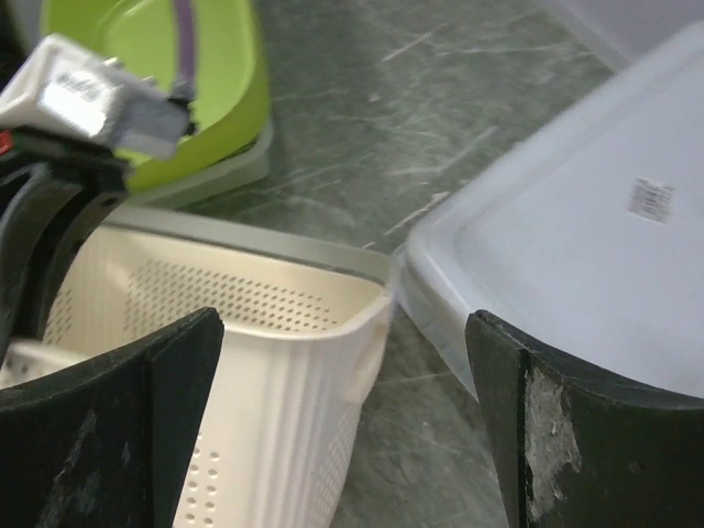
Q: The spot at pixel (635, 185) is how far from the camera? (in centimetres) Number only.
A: 36.5
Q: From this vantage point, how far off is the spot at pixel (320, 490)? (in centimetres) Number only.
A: 25.5
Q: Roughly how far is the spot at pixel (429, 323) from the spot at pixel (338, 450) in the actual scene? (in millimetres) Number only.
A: 241
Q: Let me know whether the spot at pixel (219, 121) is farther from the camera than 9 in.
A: yep
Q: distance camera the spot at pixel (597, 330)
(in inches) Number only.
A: 13.3
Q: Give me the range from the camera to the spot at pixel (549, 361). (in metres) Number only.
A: 0.095
